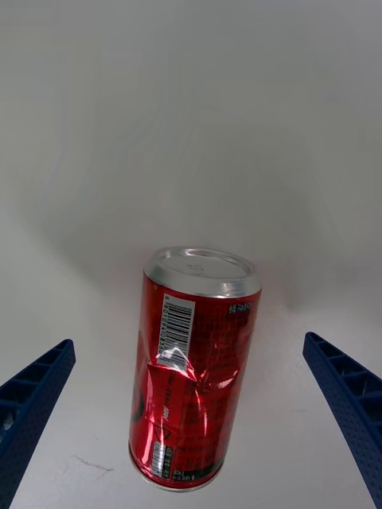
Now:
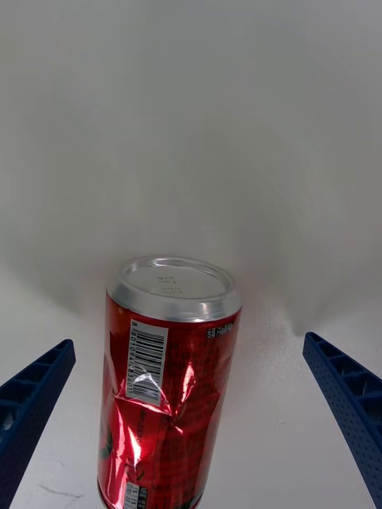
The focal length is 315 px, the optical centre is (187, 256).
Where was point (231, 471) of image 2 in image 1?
[250, 453]
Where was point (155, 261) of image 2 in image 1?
[186, 251]
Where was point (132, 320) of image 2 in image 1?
[165, 295]
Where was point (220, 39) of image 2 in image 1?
[246, 58]
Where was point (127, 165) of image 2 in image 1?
[164, 167]
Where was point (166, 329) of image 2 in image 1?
[194, 303]
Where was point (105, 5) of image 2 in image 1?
[149, 34]
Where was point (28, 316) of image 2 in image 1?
[72, 299]
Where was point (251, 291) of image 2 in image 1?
[271, 281]
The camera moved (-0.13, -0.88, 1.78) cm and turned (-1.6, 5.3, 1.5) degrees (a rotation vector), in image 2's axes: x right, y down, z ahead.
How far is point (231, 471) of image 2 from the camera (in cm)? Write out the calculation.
Match in image 1: (250, 453)
Lens distortion: small
Corrected for the turn = (250, 453) rotated by (1.6, -5.3, -1.5) degrees = (224, 437)
Disparity in y = 437 - 471 = -34 px
Pixels from centre = 437 - 256 = 181 px
Depth = (focal length * move down - pixels from centre * move ahead) / disparity = (315 * (-0.88) - 181 * 1.78) / (-34) = (-277.2 - 322.18) / (-34) = -599.38 / (-34) = 17.6 cm
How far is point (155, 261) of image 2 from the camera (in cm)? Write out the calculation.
Match in image 1: (186, 251)
Lens distortion: small
Corrected for the turn = (186, 251) rotated by (1.6, -5.3, -1.5) degrees = (157, 243)
Disparity in y = 243 - 261 = -18 px
Pixels from centre = 243 - 256 = -13 px
Depth = (focal length * move down - pixels from centre * move ahead) / disparity = (315 * (-0.88) - (-13) * 1.78) / (-18) = (-277.2 - (-23.14)) / (-18) = -254.06 / (-18) = 14.1 cm
